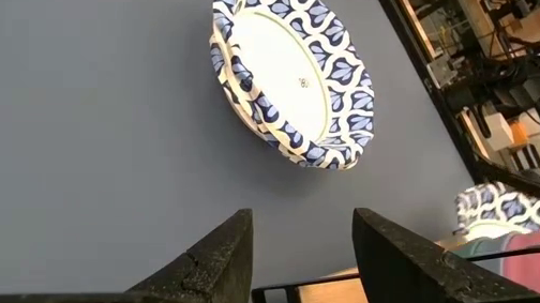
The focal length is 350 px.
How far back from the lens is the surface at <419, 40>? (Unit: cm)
About 69.0 centimetres.
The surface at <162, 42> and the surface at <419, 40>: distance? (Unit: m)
Close to 0.581 metres.
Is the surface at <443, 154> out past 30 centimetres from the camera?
Yes.
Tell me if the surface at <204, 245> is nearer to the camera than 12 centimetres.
Yes.
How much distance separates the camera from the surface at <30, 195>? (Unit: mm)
About 176 millimetres.
